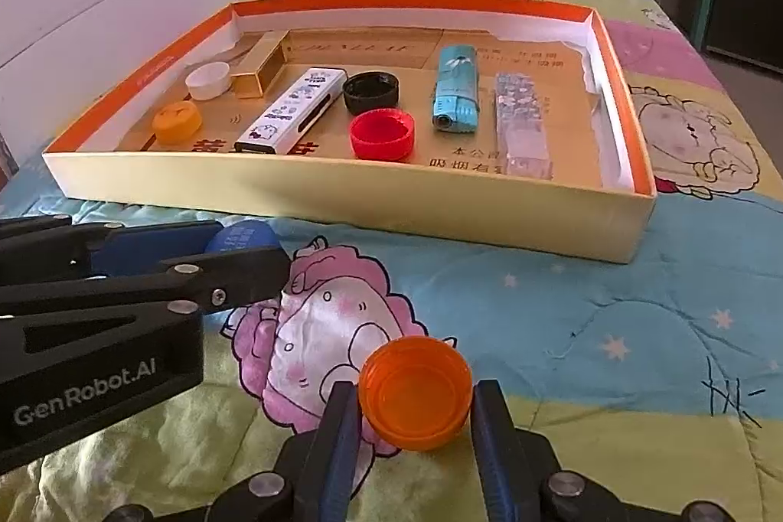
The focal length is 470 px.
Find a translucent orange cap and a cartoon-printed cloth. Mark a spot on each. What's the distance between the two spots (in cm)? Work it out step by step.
Translucent orange cap: at (416, 386), depth: about 12.5 cm
Cartoon-printed cloth: at (680, 375), depth: about 13.8 cm
Offset across the image: about 8.9 cm
Depth offset = 13.8 - 12.5 = 1.3 cm
Distance = sqrt(offset across the image^2 + depth offset^2) = sqrt(8.9^2 + 1.3^2) = 9.0 cm
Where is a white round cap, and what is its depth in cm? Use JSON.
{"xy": [208, 82], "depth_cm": 25.9}
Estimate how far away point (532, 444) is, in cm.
9.5
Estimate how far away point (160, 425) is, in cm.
13.1
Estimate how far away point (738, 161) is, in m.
0.22
